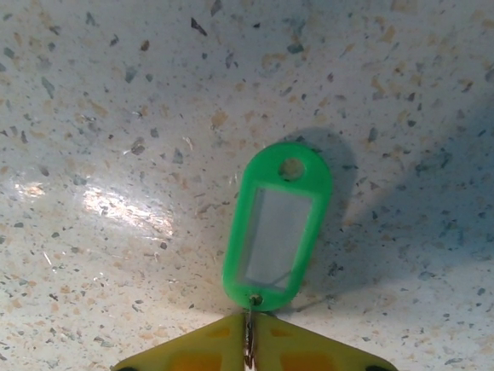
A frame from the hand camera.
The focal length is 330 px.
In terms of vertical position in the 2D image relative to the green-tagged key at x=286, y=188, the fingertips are further down.
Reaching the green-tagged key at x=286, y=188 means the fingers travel 0.9 cm to the right, 4.1 cm up and 0.7 cm forward.
